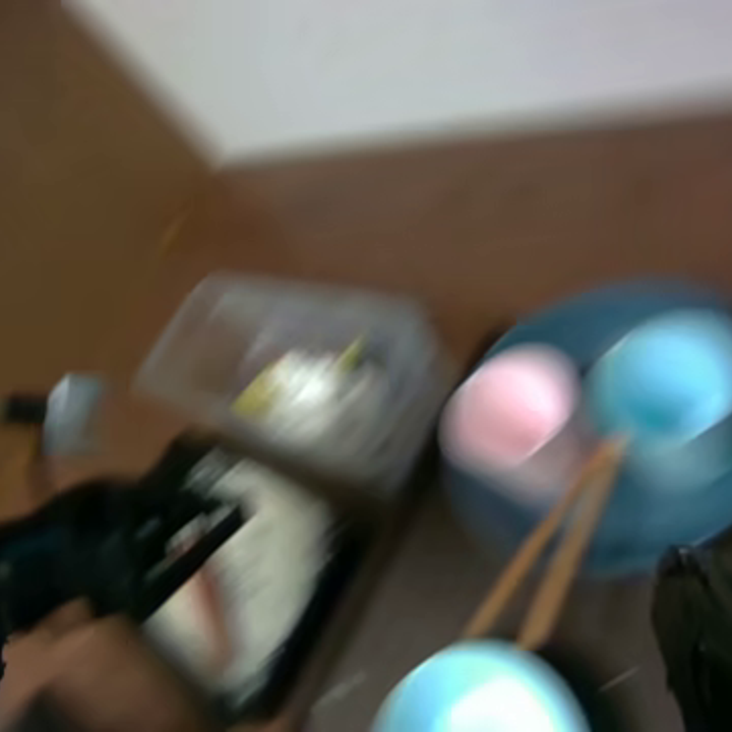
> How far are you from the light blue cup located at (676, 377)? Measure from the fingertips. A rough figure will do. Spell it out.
Thirty-six centimetres.
